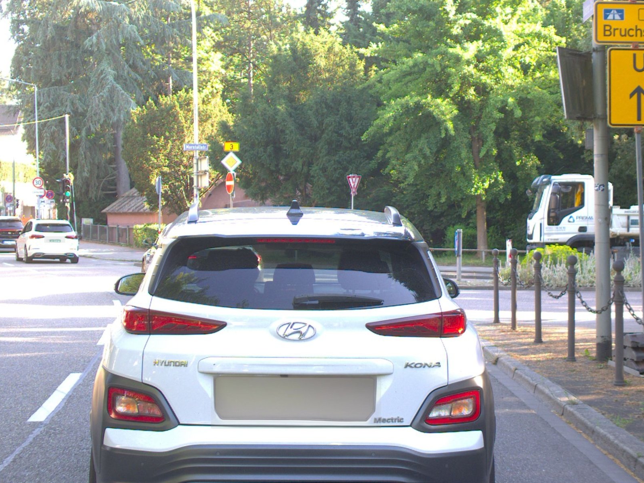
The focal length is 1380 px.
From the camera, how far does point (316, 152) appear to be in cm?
5131

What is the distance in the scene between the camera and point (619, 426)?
9.63m

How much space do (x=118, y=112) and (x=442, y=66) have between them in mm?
26934

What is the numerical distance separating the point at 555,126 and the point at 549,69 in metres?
2.52

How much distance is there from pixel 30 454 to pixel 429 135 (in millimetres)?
41921

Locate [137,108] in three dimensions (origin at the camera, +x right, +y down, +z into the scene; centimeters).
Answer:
(-978, -700, 7291)

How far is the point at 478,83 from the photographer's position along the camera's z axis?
4924 centimetres

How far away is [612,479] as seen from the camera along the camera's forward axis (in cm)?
816

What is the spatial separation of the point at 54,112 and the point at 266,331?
238 ft

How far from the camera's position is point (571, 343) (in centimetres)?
1580

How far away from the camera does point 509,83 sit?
5079cm

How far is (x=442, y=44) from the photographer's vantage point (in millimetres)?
49099

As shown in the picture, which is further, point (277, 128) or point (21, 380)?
point (277, 128)

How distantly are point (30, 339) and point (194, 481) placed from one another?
1143cm

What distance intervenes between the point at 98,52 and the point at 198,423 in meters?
74.3

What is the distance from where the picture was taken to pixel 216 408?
549 centimetres

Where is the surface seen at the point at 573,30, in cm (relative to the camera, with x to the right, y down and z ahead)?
(1023, -853, 5625)

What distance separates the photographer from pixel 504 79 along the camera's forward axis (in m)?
49.8

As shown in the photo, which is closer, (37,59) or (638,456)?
(638,456)

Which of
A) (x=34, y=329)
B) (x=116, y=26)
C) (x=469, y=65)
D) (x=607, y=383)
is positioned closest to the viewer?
(x=607, y=383)

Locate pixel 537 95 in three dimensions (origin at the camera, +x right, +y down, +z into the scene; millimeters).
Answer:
(7617, -5111, 48698)

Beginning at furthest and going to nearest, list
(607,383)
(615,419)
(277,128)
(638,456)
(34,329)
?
1. (277,128)
2. (34,329)
3. (607,383)
4. (615,419)
5. (638,456)

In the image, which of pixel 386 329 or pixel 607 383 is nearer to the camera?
pixel 386 329
